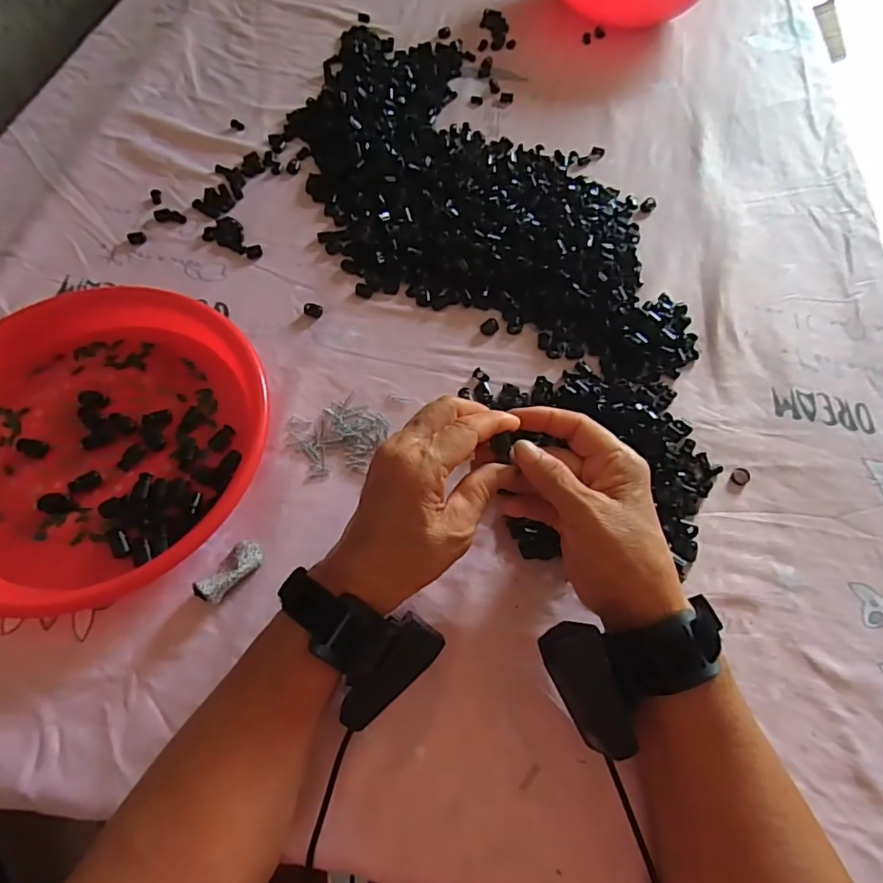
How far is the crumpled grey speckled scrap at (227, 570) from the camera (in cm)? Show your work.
Edge pixels: (200, 599), (259, 545)
True size ≈ 5.4 cm
Size in the image = √((259 − 200)² + (599 − 545)²) = 80 px
Focal length ≈ 530 px
Depth = focal length × true size / size in the image = 530 × 5.4 / 80 = 35.8 cm
